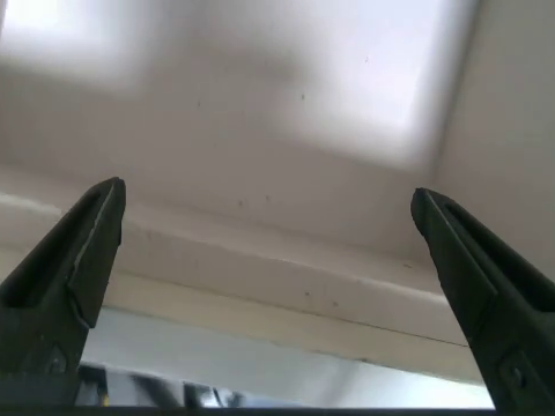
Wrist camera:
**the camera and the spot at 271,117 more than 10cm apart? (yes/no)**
yes

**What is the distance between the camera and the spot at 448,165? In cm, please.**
28.7cm

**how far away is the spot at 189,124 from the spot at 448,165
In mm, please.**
191mm

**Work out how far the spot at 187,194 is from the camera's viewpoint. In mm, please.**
266mm

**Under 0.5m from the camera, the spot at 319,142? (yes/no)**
yes

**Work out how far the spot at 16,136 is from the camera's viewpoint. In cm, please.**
24.1cm

